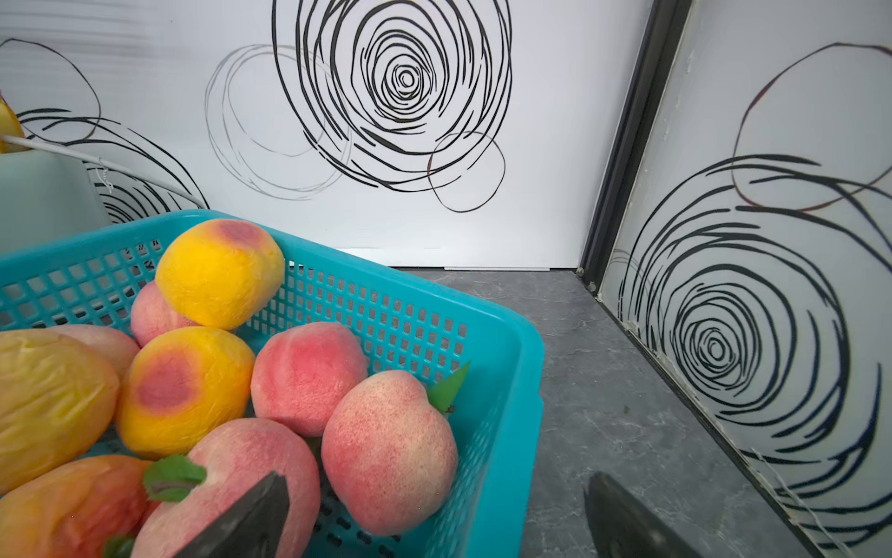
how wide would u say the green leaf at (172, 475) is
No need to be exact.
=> approximately 28 mm
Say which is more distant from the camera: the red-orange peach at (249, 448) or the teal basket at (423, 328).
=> the teal basket
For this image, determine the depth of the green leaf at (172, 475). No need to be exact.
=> approximately 153 mm
